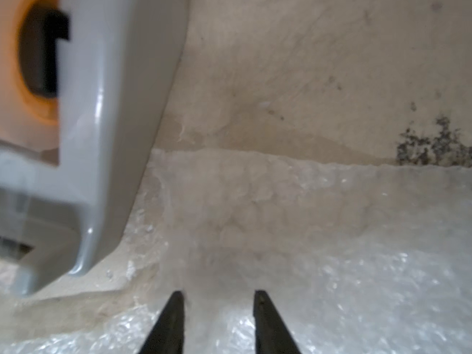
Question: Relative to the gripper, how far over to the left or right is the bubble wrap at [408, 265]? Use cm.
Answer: Right 9.0cm.

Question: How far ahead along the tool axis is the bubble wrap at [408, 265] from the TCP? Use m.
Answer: 0.022m.

